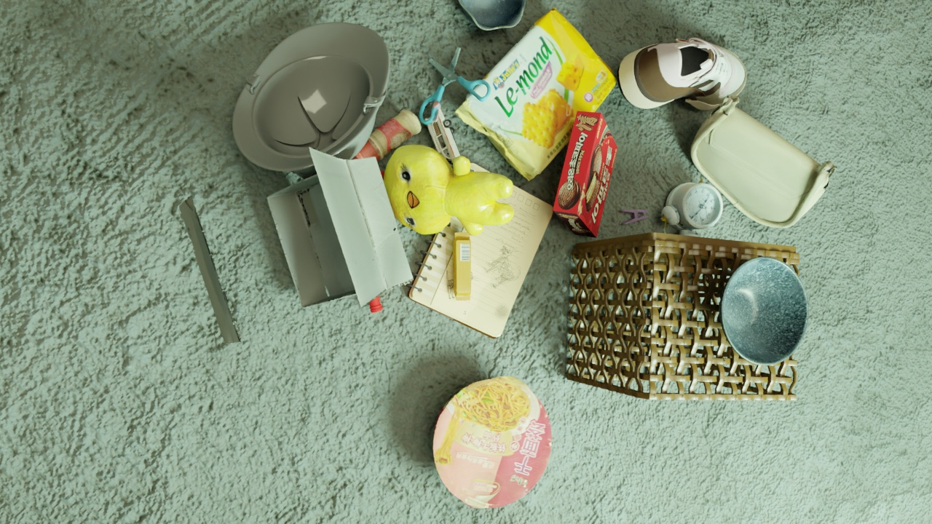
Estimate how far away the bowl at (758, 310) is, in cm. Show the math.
Edges: (765, 256), (765, 365)
Actual size ≈ 14.0 cm
Apparent size = 365 − 256 = 109 px
Focal length ≈ 670 px
Distance from the camera = focal length × actual size ÷ apparent size = 670 × 14.0 ÷ 109 = 86.1 cm
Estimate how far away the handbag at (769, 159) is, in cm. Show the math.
Edges: (699, 128), (813, 205)
Actual size ≈ 22.6 cm
Apparent size = √((813 − 699)² + (205 − 128)²) = 138 px
Distance from the camera = focal length × actual size ÷ apparent size = 670 × 22.6 ÷ 138 = 109.7 cm
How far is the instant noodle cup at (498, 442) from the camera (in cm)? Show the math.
Edges: (493, 377), (493, 507)
Actual size ≈ 18.8 cm
Apparent size = 507 − 377 = 130 px
Distance from the camera = focal length × actual size ÷ apparent size = 670 × 18.8 ÷ 130 = 96.9 cm
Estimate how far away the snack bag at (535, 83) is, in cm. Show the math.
Edges: (588, 42), (494, 145)
Actual size ≈ 21.4 cm
Apparent size = √((588 − 494)² + (145 − 42)²) = 139 px
Distance from the camera = focal length × actual size ÷ apparent size = 670 × 21.4 ÷ 139 = 103.2 cm
